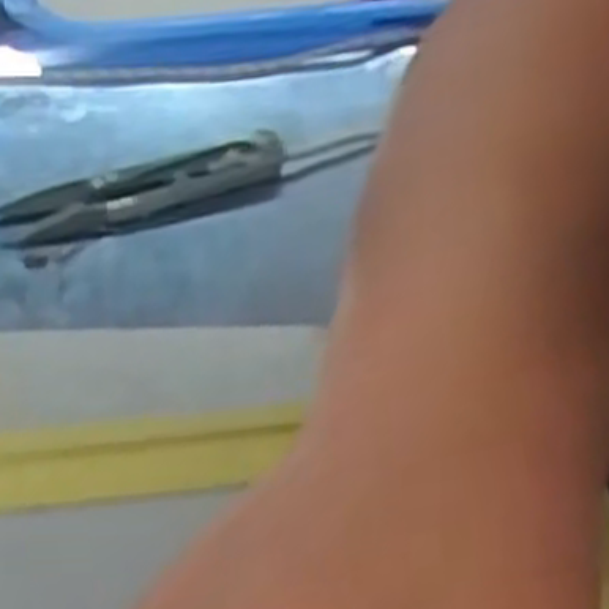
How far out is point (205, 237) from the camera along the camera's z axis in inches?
16.09

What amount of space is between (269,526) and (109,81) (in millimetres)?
259

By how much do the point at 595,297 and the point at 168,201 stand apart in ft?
0.552

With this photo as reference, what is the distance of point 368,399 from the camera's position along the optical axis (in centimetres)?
26.2

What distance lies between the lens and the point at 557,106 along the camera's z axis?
0.334 metres

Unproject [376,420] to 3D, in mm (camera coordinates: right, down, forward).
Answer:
(14, 24, 257)

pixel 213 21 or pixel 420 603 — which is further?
pixel 213 21

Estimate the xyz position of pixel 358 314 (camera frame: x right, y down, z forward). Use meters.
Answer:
(0.012, 0.002, 0.286)

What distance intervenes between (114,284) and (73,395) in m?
0.050

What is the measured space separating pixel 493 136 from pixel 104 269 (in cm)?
13.2

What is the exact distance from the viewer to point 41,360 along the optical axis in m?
0.355

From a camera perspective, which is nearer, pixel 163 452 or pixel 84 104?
pixel 163 452

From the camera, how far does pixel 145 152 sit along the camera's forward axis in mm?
426

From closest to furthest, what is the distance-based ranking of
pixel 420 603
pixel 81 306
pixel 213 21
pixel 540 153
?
pixel 420 603 < pixel 540 153 < pixel 81 306 < pixel 213 21

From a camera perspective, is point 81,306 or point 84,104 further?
point 84,104

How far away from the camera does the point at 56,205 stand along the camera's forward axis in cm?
40.5

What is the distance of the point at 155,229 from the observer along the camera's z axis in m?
0.407

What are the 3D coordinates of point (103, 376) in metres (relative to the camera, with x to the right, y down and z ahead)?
(-0.058, 0.021, 0.356)

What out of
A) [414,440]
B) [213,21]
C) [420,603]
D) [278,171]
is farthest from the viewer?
[213,21]

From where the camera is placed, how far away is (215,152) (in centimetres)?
43.0

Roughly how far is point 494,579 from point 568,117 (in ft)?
0.493

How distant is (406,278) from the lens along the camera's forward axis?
293 millimetres

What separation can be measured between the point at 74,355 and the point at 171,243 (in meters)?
0.061
